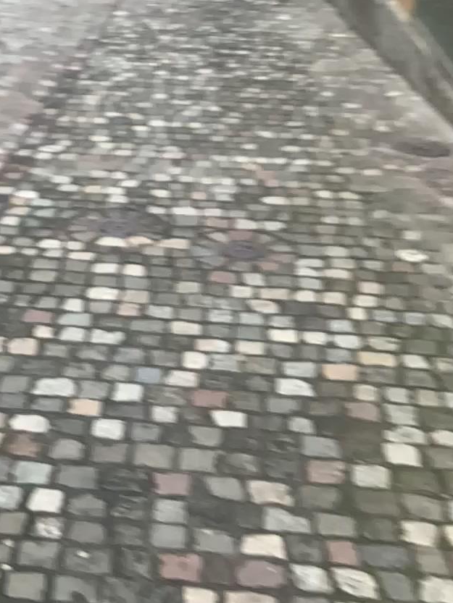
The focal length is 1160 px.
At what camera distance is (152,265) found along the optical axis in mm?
3861

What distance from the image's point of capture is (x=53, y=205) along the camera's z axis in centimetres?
426

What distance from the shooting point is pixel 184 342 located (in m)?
3.41

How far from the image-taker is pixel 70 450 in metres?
2.86

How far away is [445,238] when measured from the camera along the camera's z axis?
14.0ft

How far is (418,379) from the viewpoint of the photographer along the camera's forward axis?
3.32 metres

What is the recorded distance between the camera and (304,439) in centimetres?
299

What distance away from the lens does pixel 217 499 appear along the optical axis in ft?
8.97
